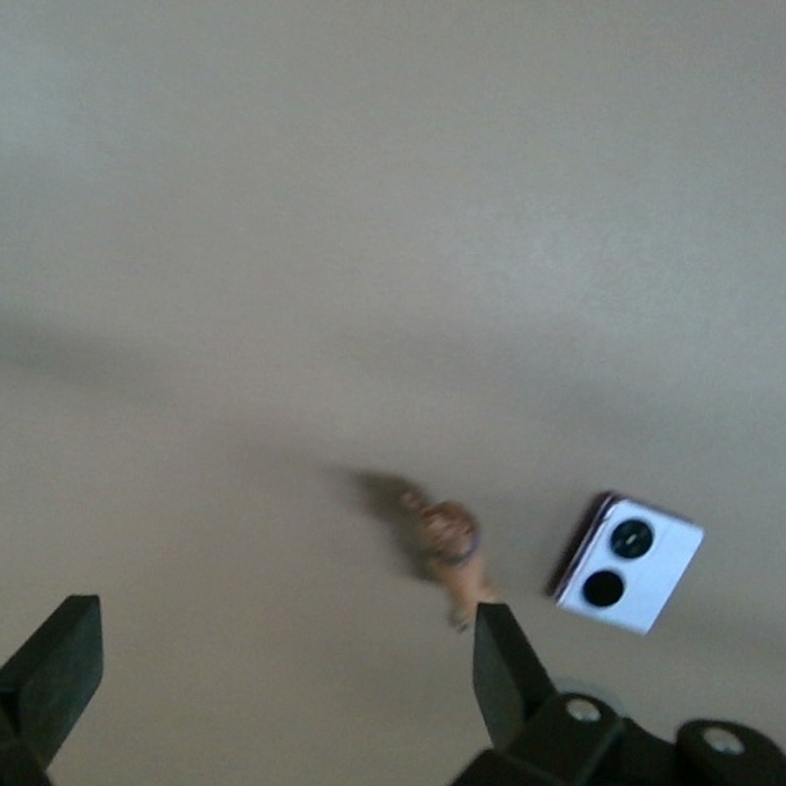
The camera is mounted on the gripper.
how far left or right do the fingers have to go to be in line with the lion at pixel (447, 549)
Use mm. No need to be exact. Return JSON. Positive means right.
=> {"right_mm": 75}
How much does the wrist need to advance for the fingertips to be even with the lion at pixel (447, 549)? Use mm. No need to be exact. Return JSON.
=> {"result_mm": 181}
